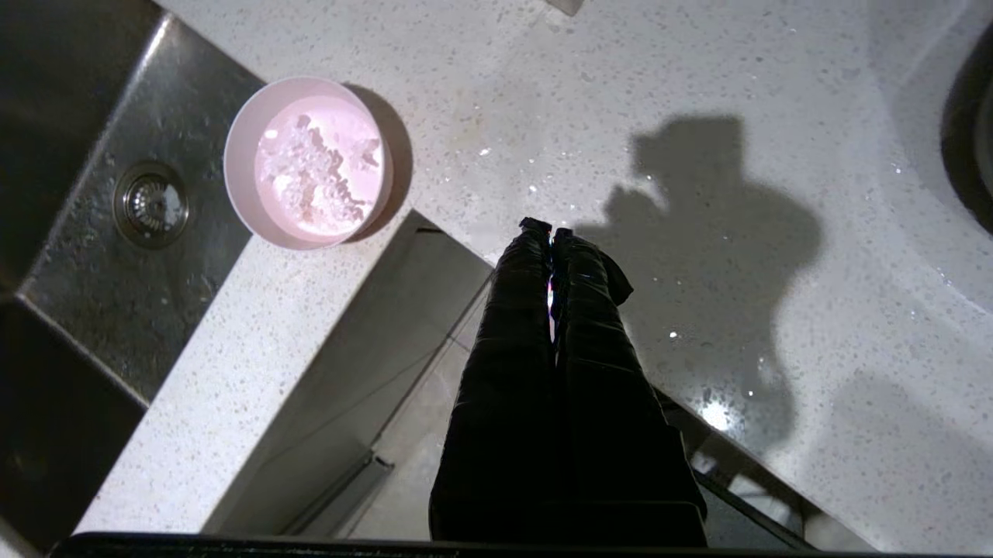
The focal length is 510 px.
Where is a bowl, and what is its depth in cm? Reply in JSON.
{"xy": [308, 163], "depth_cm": 37.3}
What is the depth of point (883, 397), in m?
0.324
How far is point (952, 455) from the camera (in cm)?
32.0
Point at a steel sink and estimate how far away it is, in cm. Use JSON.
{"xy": [133, 232], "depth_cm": 68.2}
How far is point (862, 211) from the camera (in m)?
0.313
